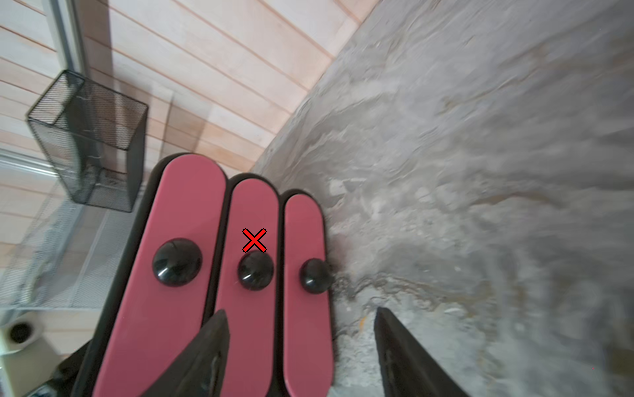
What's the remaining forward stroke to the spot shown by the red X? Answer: 4.0 inches
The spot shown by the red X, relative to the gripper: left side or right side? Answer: left
